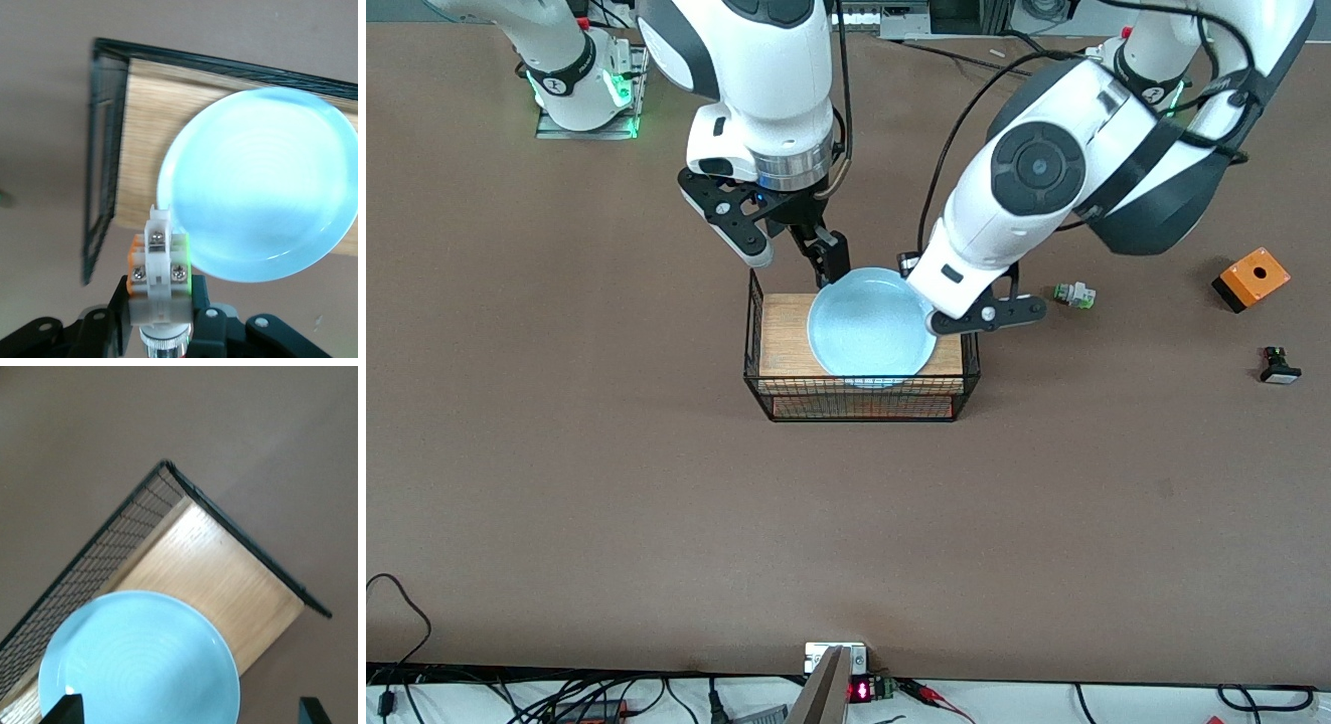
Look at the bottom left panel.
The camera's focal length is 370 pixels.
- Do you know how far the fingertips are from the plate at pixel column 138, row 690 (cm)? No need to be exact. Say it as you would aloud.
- Nineteen centimetres
